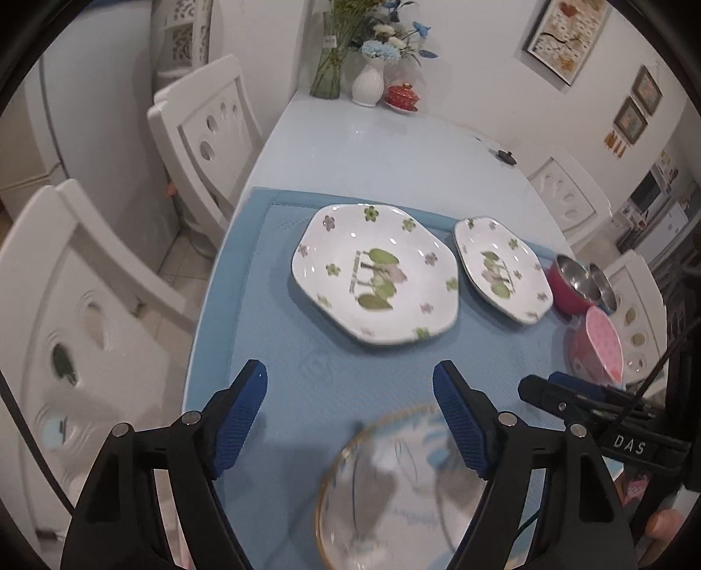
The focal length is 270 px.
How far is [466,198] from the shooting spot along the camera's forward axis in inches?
18.76

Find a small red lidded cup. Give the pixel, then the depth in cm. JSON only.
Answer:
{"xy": [402, 94], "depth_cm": 63.5}

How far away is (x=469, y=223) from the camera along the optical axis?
371 mm

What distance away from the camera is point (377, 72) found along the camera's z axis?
57.3 cm

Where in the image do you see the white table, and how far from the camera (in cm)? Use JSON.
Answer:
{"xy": [386, 153], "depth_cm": 50.2}

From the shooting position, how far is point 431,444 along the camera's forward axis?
21.4cm

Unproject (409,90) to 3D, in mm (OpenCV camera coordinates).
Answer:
(188, -615, 644)

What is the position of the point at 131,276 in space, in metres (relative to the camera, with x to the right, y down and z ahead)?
(-0.245, -0.016, 0.231)

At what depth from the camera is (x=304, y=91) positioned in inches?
25.50

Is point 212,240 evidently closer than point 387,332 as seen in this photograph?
No

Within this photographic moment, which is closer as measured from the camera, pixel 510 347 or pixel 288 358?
pixel 288 358

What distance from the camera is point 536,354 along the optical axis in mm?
305

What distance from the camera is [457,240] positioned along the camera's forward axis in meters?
0.336

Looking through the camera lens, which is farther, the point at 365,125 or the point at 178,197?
the point at 178,197

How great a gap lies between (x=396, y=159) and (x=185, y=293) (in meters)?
1.008

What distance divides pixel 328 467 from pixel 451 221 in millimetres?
380

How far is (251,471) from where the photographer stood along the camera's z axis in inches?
6.90

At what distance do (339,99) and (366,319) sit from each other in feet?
2.358

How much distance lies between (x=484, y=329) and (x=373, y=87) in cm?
70.4
